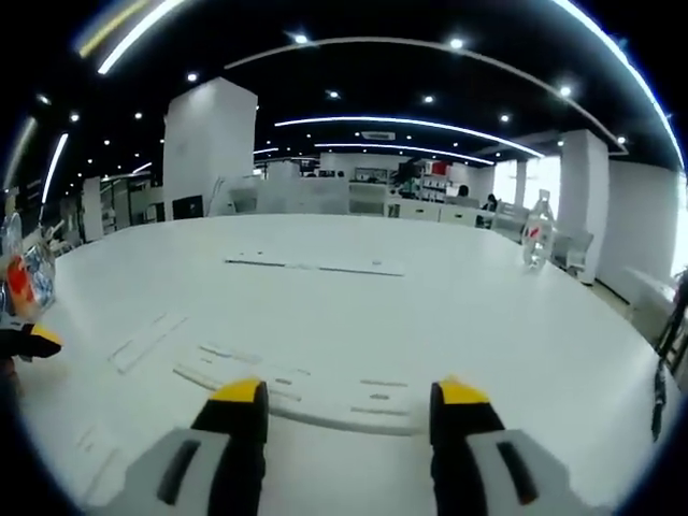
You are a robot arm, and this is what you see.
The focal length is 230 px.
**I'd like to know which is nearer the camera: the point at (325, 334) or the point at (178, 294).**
the point at (325, 334)

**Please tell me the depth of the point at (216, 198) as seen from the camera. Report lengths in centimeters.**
220 cm

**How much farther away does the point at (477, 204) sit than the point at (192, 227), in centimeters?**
223 cm

